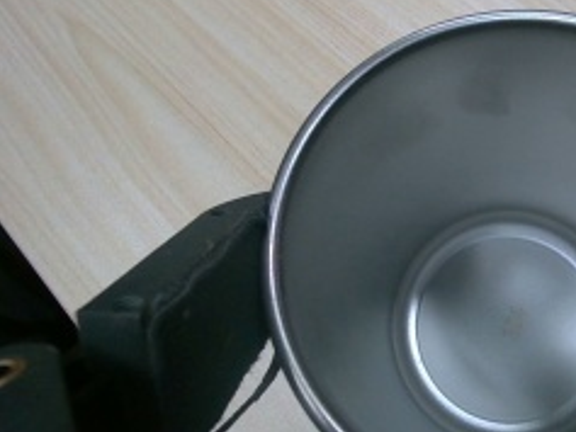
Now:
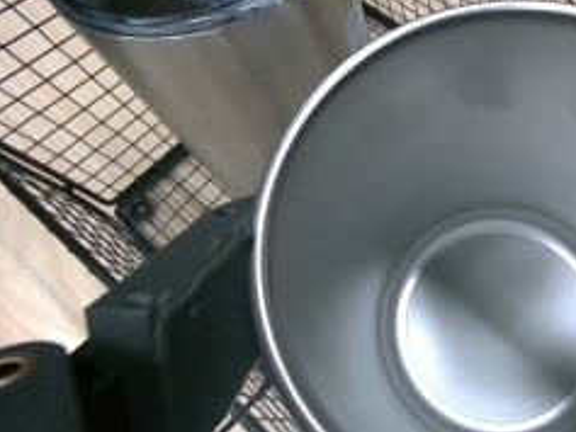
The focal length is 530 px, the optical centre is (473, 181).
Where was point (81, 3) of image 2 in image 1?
out of view
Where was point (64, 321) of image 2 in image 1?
out of view
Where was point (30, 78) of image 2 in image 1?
out of view
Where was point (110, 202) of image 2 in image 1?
out of view
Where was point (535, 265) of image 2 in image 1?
moved
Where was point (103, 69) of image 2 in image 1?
out of view
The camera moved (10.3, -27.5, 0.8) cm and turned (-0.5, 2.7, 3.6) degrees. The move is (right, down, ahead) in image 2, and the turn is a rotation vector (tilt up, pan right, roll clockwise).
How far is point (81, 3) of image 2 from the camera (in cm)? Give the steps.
Match in image 1: out of view, so can't triangulate
Estimated depth ≈ 14.1 cm
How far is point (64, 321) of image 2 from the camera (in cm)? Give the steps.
Match in image 1: out of view, so can't triangulate
Estimated depth ≈ 28.2 cm
